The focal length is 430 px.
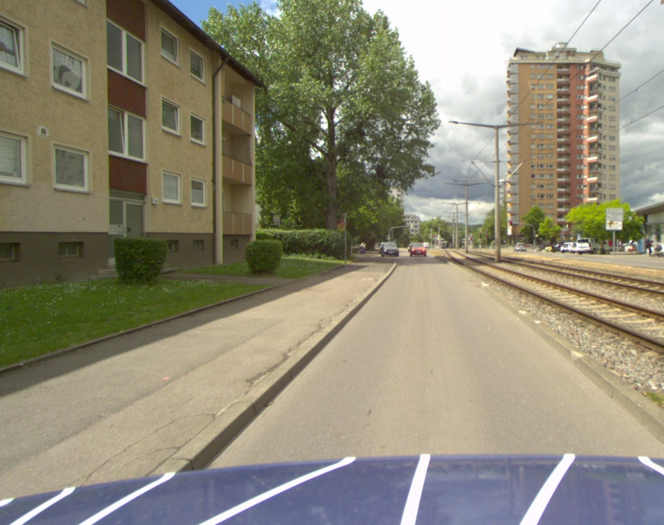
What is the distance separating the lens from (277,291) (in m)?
13.3

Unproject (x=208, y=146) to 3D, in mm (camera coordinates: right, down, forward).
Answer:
(-5239, -5251, 20794)

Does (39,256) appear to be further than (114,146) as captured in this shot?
No

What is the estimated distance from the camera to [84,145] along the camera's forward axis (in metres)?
14.3

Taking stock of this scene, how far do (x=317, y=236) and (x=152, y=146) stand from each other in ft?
42.4

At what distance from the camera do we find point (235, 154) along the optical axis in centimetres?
2506

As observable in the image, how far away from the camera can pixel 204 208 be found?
20744mm

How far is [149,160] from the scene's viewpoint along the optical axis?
17.0 m

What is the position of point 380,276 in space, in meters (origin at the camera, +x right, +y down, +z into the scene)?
(2.25, 0.60, 18.33)

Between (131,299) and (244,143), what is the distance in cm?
1567

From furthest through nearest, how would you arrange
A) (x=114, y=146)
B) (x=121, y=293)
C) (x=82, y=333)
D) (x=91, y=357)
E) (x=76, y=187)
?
(x=114, y=146)
(x=76, y=187)
(x=121, y=293)
(x=82, y=333)
(x=91, y=357)

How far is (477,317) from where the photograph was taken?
863 centimetres

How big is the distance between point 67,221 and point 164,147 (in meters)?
5.25

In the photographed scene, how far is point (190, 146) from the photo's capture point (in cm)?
1954

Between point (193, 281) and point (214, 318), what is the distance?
6679mm

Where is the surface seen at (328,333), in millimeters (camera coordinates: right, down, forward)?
(36, 1212, 7548)

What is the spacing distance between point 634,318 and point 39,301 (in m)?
12.7

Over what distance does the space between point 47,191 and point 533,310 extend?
13.0 m

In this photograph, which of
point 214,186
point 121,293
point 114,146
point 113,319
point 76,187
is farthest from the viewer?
point 214,186

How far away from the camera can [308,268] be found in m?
21.5

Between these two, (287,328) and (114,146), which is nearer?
(287,328)

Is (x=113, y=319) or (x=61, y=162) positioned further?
(x=61, y=162)

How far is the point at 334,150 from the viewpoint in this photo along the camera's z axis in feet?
109
